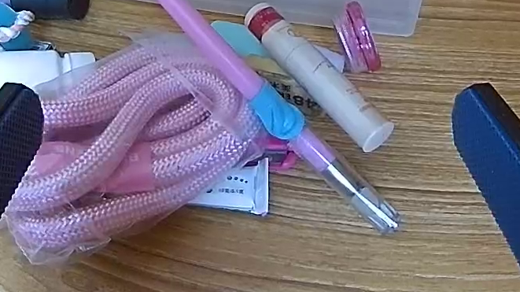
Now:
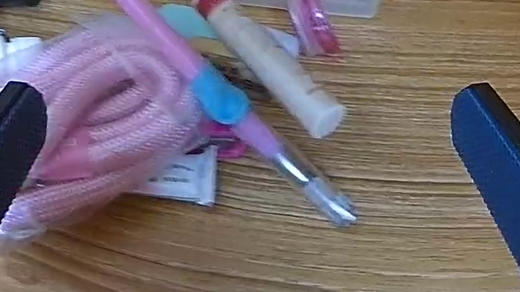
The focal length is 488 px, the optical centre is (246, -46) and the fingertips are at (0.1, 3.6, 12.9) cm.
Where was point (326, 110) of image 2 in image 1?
[377, 126]
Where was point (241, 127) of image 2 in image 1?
[296, 141]
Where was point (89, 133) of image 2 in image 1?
[150, 148]
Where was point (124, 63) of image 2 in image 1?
[181, 80]
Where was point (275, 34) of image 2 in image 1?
[324, 52]
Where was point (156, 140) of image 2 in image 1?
[216, 155]
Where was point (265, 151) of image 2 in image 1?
[317, 164]
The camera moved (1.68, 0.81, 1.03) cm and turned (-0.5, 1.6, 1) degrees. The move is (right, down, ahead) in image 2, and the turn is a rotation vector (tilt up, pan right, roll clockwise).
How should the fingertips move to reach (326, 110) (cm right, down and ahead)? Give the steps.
In image 1: (377, 126)
Lens distortion: too large to triangulate
Depth ~ 15.5 cm
Right of the camera ~ 2.6 cm
Down from the camera ~ 5.2 cm
Offset = (right, down, depth) - fingertips = (2.6, 5.2, 15.5) - (0.1, 3.6, 12.9) = (2.5, 1.6, 2.6) cm
If I closed now, would that point be between the fingertips? no
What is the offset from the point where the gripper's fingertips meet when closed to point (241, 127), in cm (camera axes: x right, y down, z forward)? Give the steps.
In image 1: (296, 141)
Lens distortion: too large to triangulate
Depth ~ 16.4 cm
Right of the camera ~ -0.2 cm
Down from the camera ~ 6.1 cm
Offset = (right, down, depth) - fingertips = (-0.2, 6.1, 16.4) - (0.1, 3.6, 12.9) = (-0.3, 2.5, 3.5) cm
If I closed now, would that point be between the fingertips? no
